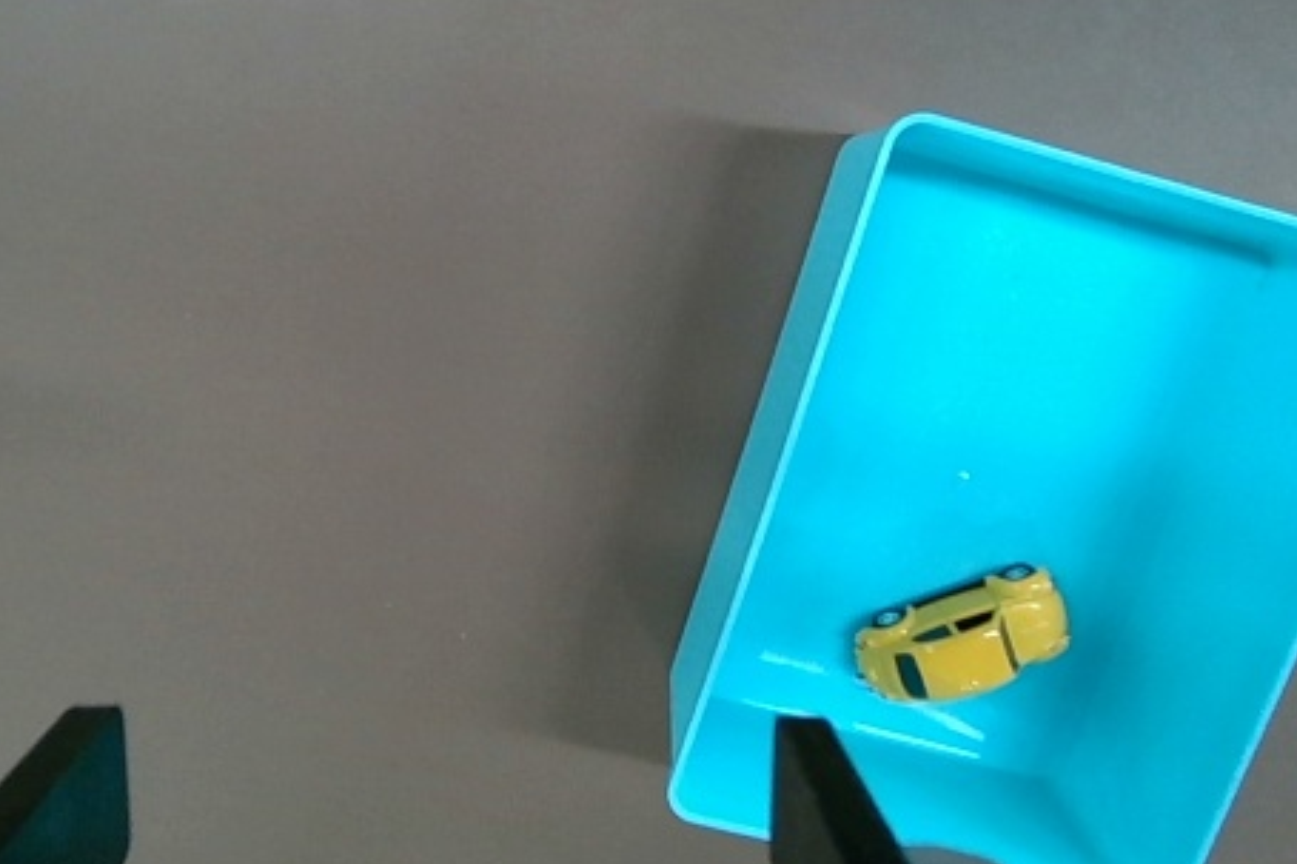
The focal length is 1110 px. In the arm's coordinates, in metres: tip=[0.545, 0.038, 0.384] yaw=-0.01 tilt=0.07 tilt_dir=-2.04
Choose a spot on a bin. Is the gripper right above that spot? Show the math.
Bin: pixel (768, 463)
Going straight down, the gripper lands at: (525, 320)
Error right in the image ≈ 0.103 m
Error up in the image ≈ -0.047 m
Image right, in the arm's axes = (cos(yaw), sin(yaw)) = (cos(-0.01), sin(-0.01)) = (1.000, -0.010)
Image up, in the arm's axes = (-sin(yaw), cos(yaw)) = (0.010, 1.000)
Move = error right × image right + error up × image up = 0.103 × (1.000, -0.010) + (-0.047) × (0.010, 1.000) = (0.103, -0.048) m
Target = tip + move = (0.545, 0.038) + (0.103, -0.048) = (0.648, -0.010) m
Distance to move = √(0.103² + (-0.048)²) = 0.114 m
Lined up (within 0.02 m)? 0.114 ≥ 0.02, so no
